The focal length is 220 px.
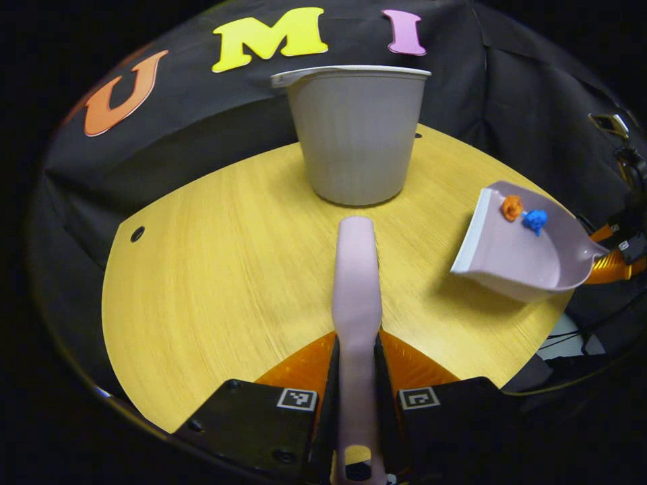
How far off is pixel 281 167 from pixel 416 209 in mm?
349

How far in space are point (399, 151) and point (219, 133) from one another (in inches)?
20.85

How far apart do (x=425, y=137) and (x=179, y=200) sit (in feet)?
2.588

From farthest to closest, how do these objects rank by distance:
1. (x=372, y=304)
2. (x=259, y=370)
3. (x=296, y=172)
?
1. (x=296, y=172)
2. (x=259, y=370)
3. (x=372, y=304)

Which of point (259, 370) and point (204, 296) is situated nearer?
point (259, 370)

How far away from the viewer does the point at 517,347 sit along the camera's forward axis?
0.528 ft

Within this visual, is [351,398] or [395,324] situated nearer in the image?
[351,398]

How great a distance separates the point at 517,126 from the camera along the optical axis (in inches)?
19.39

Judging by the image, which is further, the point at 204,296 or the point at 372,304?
the point at 204,296

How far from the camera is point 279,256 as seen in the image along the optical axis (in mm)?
315

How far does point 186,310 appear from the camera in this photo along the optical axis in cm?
26.8

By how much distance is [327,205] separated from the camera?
377 mm

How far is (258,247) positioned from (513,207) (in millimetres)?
428

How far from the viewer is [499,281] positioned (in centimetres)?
15.5

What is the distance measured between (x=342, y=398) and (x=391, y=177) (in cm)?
33.1

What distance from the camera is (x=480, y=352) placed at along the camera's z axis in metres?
0.176

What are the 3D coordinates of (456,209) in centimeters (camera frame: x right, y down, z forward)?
(24.0, -7.0, 33.0)

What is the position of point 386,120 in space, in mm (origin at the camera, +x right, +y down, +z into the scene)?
(72, -177, 222)

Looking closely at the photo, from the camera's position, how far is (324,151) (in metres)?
0.284

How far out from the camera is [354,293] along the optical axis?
0.146 meters

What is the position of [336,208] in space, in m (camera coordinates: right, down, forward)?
(0.022, -0.068, 0.370)

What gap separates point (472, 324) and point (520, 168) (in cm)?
91.4

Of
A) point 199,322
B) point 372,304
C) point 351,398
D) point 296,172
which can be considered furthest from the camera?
point 296,172
